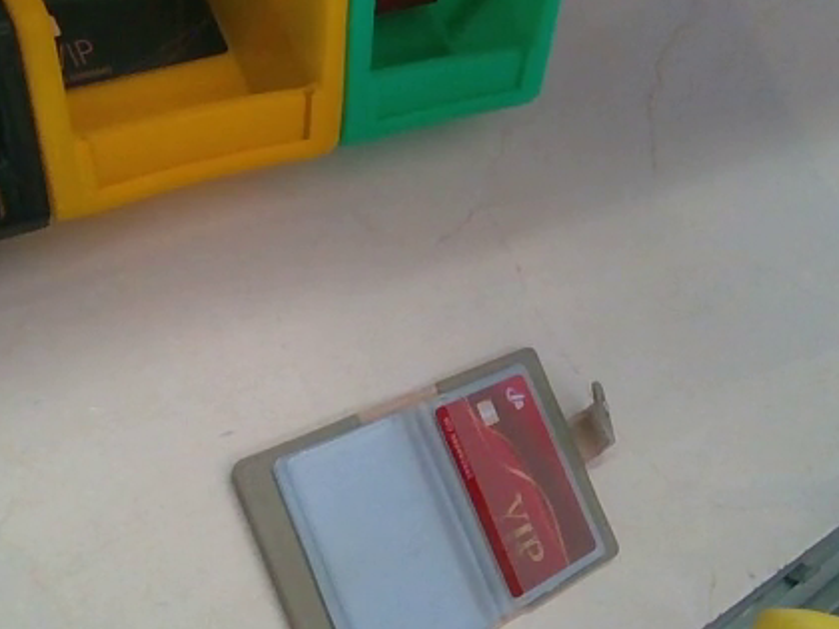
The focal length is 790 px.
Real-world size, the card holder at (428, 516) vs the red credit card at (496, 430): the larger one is the card holder.
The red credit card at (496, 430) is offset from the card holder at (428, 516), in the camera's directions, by 1.3 in to the right, 1.3 in up and 1.0 in forward.
